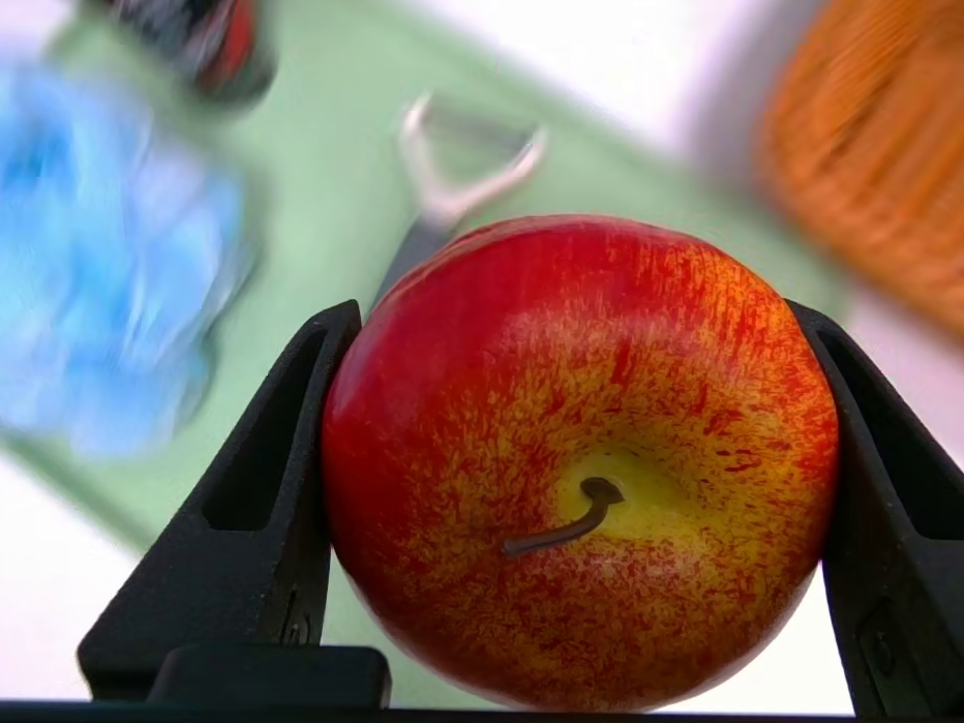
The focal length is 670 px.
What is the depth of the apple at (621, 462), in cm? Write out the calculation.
Real size ≈ 6.6 cm
Edges: (323, 462), (836, 462)
Size in the image = 836 − 323 = 513 px
Distance = focal length × real size / size in the image = 670 × 6.6 / 513 = 8.6 cm
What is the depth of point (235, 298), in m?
0.300
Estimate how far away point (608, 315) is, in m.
0.079
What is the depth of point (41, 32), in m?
0.334
